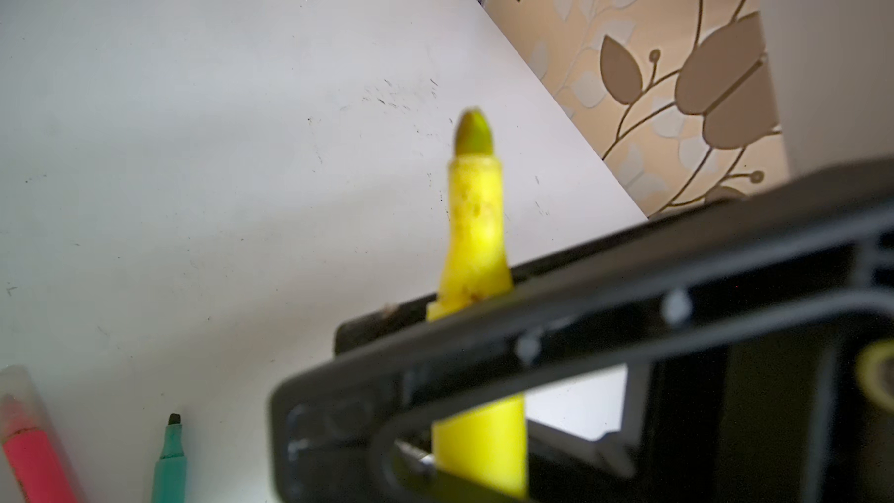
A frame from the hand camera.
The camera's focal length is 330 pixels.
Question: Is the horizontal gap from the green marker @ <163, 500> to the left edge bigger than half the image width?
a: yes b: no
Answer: b

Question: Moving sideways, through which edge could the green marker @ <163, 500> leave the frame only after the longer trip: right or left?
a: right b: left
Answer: a

